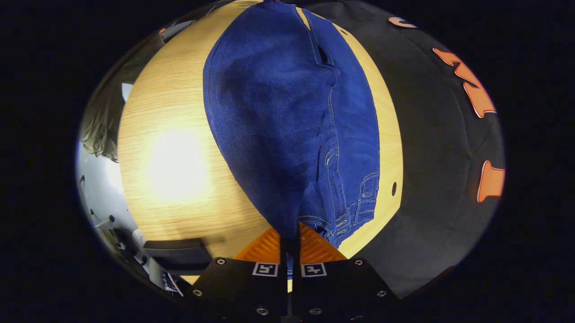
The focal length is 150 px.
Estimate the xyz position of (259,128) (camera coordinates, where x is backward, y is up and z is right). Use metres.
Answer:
(-0.136, 0.041, -0.029)

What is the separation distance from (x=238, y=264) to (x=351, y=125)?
25.0 centimetres

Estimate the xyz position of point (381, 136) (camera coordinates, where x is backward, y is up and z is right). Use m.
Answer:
(-0.307, 0.083, 0.237)

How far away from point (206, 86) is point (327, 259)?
187mm

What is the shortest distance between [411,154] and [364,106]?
31.0 cm

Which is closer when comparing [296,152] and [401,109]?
[296,152]

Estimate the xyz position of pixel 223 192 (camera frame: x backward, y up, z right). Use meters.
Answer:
(-0.130, -0.031, -0.065)

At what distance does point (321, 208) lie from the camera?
16.9 cm

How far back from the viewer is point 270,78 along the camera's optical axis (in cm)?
13.4

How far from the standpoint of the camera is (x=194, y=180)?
116mm

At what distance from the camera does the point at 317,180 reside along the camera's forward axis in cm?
17.1

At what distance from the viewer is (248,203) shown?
5.69 inches

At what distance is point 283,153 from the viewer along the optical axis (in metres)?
0.15

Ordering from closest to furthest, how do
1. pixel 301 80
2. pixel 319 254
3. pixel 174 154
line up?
pixel 319 254
pixel 174 154
pixel 301 80

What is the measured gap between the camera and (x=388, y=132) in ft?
1.10

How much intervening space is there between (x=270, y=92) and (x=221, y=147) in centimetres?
8.4

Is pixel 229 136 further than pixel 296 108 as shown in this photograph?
No

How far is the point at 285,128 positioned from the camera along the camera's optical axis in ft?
0.49

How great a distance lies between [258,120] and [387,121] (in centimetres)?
39.3

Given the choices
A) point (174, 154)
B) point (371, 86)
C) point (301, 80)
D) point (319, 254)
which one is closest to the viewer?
point (319, 254)

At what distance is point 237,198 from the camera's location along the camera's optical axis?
13.8cm

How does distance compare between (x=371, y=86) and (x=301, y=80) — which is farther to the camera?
(x=371, y=86)

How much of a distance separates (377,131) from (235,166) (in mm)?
294
